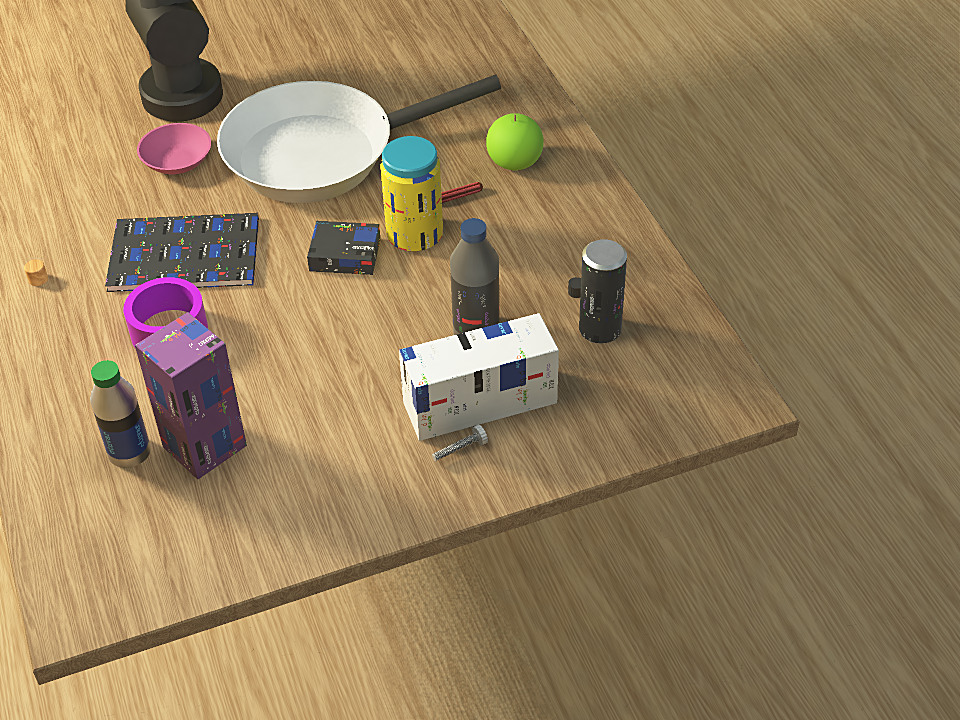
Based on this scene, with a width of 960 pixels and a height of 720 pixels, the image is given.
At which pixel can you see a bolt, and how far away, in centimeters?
(452, 448), 169.7 centimeters

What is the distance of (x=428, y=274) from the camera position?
1.915m

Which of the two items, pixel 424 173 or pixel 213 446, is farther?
pixel 424 173

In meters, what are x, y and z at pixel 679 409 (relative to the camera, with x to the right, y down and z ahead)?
(0.237, 0.059, 1.751)

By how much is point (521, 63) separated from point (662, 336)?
0.595m

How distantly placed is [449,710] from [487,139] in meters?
0.904

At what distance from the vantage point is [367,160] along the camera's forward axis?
2.068 m

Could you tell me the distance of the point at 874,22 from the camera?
3.551 metres

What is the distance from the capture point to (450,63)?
7.301 feet

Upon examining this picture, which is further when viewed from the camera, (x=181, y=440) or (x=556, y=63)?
(x=556, y=63)

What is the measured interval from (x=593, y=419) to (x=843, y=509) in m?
0.982

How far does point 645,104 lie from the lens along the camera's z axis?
131.88 inches

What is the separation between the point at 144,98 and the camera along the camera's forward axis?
6.997ft

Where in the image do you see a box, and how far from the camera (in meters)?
(479,376), 1.678 meters

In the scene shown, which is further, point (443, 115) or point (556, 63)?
point (556, 63)

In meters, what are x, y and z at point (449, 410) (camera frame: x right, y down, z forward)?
(-0.035, 0.058, 1.703)

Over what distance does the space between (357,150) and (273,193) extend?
0.513 feet

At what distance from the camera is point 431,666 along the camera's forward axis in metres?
2.369

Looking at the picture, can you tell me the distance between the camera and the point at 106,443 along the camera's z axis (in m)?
1.681
